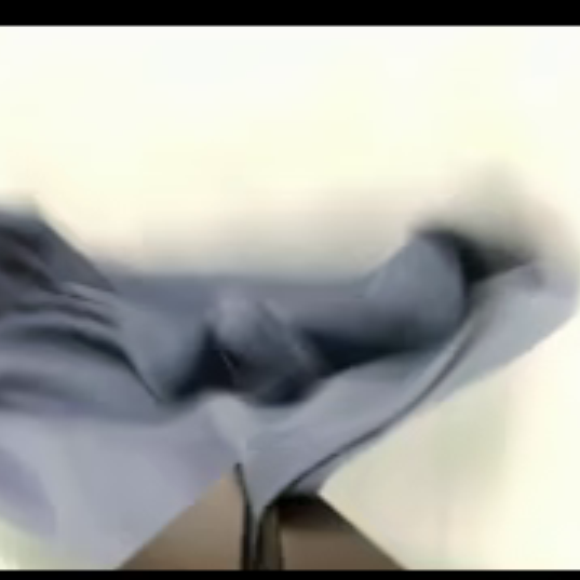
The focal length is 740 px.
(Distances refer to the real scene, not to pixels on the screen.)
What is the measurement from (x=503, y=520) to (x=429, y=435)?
6.0cm

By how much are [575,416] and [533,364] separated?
33 mm

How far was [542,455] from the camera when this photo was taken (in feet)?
1.289

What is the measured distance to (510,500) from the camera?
40.0 centimetres

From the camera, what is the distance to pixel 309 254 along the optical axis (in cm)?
45.6

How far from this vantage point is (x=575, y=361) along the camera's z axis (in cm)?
38.7

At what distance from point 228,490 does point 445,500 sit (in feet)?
0.917

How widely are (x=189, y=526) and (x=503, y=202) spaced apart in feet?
0.980

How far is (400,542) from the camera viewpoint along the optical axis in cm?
43.3

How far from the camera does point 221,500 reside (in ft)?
0.534

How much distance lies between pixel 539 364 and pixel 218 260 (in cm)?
20.7

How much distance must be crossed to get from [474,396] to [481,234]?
3.50 inches

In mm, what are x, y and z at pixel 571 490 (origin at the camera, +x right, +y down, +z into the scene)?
(145, 103, 384)

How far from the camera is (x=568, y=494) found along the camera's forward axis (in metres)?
0.385

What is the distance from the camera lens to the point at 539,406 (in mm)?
395

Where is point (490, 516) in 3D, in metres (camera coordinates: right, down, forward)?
(0.110, 0.124, 0.405)

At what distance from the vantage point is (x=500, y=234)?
40.0 cm

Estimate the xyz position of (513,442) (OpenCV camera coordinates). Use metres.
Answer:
(0.120, 0.082, 0.401)
